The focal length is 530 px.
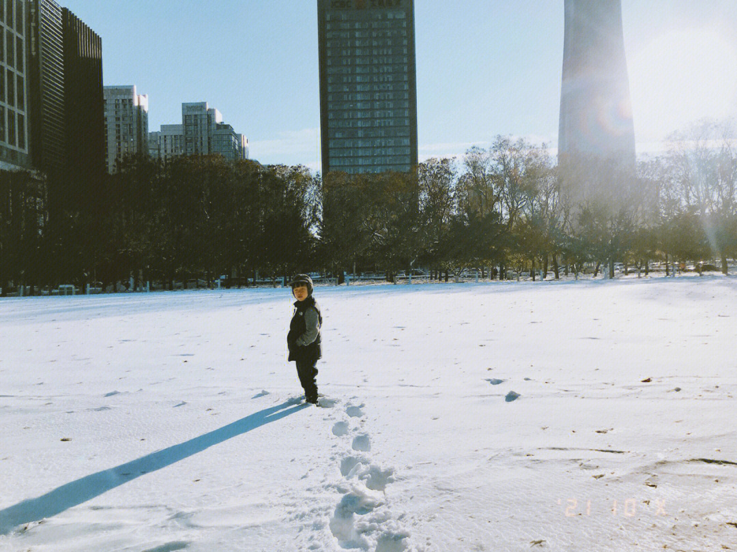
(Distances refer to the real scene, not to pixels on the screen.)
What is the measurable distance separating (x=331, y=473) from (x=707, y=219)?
153 ft

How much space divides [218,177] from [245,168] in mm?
2444

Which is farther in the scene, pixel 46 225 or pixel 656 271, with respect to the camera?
pixel 656 271

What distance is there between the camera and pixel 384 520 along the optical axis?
2.78 metres

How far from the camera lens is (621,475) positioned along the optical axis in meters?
3.22

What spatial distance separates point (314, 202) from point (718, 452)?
4408cm

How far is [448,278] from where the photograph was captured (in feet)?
156

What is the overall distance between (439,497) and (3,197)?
4441 centimetres

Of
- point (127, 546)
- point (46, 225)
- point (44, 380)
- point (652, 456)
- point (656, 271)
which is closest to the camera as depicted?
point (127, 546)

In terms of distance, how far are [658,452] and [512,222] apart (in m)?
41.8

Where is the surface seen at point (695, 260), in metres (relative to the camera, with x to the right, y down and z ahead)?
(28.69, -1.38, 46.38)

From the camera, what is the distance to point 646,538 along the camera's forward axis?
8.23 ft

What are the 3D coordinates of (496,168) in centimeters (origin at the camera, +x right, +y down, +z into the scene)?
(1073, -899, 4438)

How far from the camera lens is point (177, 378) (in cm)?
650

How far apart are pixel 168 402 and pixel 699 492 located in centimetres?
453

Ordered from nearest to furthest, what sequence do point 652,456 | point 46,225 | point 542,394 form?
point 652,456, point 542,394, point 46,225

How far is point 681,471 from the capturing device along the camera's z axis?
10.6 feet

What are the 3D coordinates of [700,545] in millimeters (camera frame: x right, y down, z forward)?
(1524, 1237, 2428)

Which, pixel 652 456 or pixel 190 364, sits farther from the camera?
pixel 190 364

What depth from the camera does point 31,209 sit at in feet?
125

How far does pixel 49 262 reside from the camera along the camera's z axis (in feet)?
121

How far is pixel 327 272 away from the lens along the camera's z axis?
2019 inches

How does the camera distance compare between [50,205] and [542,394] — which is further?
[50,205]
